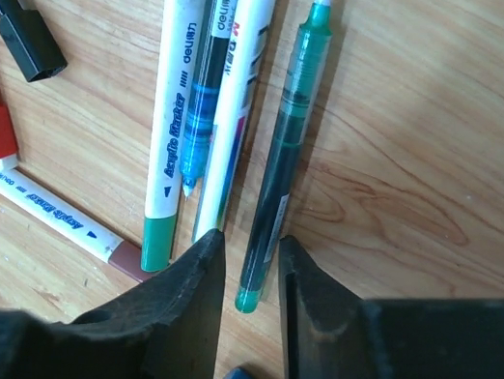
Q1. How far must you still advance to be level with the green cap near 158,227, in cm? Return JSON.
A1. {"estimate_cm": 1.3}

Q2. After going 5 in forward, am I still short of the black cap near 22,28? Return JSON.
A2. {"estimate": false}

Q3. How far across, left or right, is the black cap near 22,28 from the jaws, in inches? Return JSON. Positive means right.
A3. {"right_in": -3.3}

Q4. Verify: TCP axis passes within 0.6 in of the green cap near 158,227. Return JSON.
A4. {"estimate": false}

